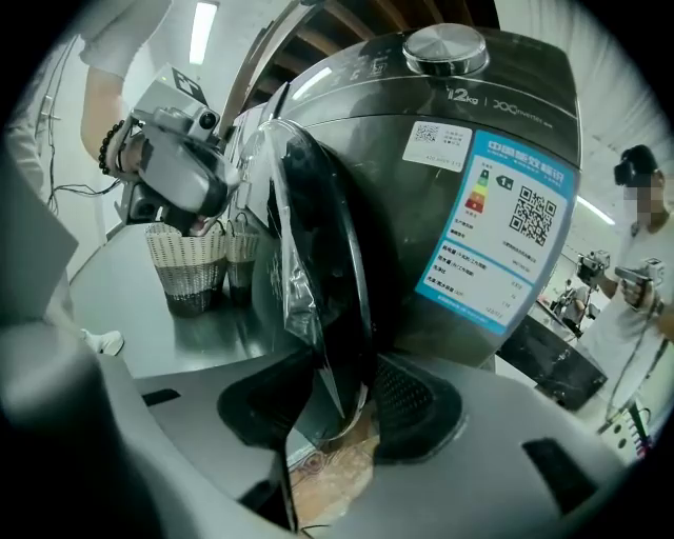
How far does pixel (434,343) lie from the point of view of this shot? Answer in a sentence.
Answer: The depth is 9.2 centimeters.
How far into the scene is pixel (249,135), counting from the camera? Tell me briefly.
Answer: Estimated at 57.3 centimeters.
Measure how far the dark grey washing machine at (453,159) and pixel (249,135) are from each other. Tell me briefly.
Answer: Approximately 90.4 centimeters.
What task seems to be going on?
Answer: Handling a washing machine's door with grippers
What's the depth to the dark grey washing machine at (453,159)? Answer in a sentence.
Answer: The camera is 7.3 centimeters from the dark grey washing machine at (453,159).
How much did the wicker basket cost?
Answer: Can't tell from the photo
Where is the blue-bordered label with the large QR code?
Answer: It is stuck on the front of the washing machine, below the control panel.
